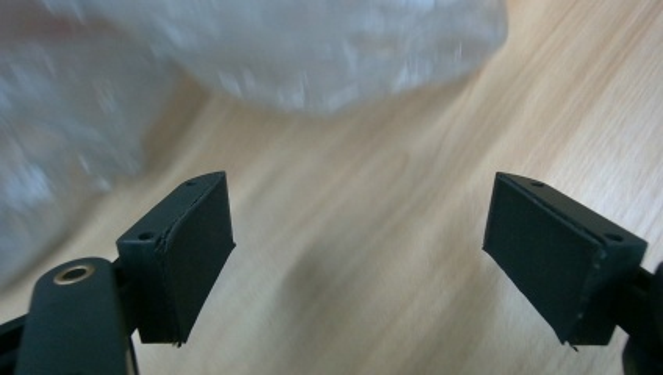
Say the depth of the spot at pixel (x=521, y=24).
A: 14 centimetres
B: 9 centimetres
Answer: A
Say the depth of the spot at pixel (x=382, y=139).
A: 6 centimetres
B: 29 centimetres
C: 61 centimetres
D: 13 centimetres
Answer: D
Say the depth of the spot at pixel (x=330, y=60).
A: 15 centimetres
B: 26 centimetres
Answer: A
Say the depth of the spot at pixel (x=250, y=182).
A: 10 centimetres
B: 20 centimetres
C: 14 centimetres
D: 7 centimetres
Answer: C
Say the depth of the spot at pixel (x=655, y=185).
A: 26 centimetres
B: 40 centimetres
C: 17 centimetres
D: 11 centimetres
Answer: D
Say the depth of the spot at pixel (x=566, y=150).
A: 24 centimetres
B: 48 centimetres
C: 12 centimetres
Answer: C
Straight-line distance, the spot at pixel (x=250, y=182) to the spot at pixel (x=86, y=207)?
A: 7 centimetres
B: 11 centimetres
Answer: A
